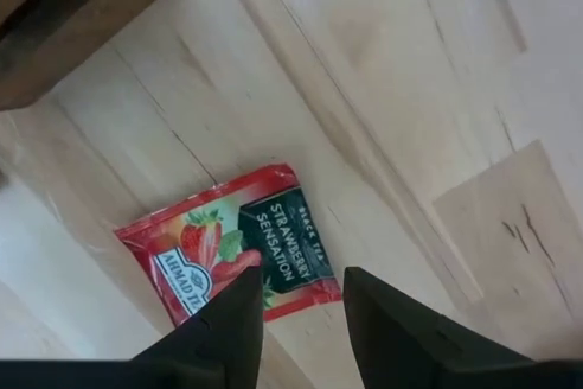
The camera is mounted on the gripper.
What's the approach distance from the fingertips to the red strawberry sachet located at 230,244?
a) 1 cm
b) 5 cm
c) 2 cm
d) 10 cm
Answer:
b
